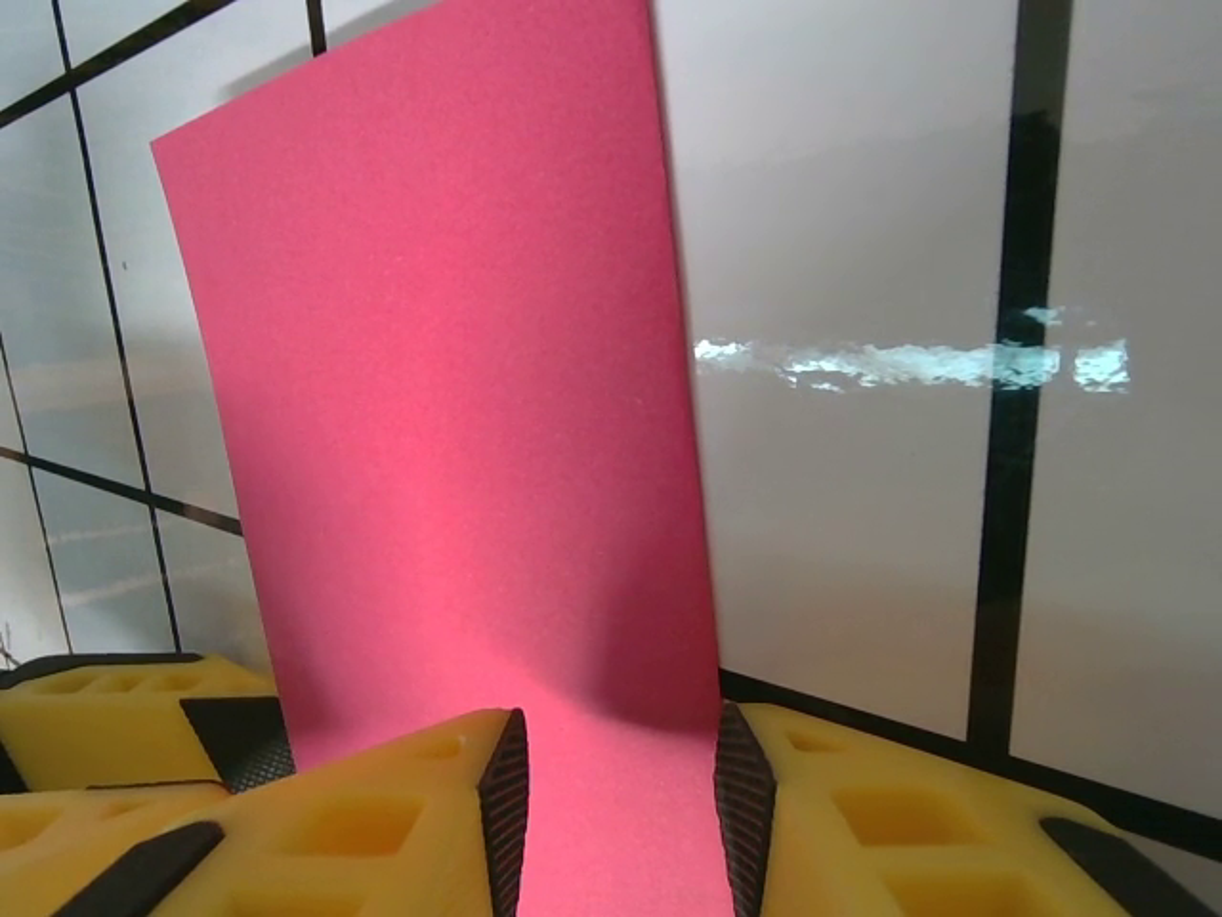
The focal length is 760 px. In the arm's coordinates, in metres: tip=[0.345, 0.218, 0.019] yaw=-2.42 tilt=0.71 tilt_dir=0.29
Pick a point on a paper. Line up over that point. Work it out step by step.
Paper: at (459, 383)
Spot straight below the gripper: (662, 719)
Error right in the picture: about -0.030 m
Error up in the picture: about 0.043 m
Picture right, in the arm's axes = (cos(yaw), sin(yaw)) = (cos(-2.42), sin(-2.42)) = (-0.751, -0.661)
Picture up, in the arm's axes = (-sin(yaw), cos(yaw)) = (0.661, -0.751)
Move = error right * picture right + error up * picture up = -0.030 * (-0.751, -0.661) + 0.043 * (0.661, -0.751) = (0.051, -0.012) m
New position = tip + move = (0.345, 0.218) + (0.051, -0.012) = (0.396, 0.206) m
Distance to move = sqrt(0.051^2 + (-0.012)^2) = 0.052 m
Lined up already (within 0.02 m)? 0.052 >= 0.02, so no
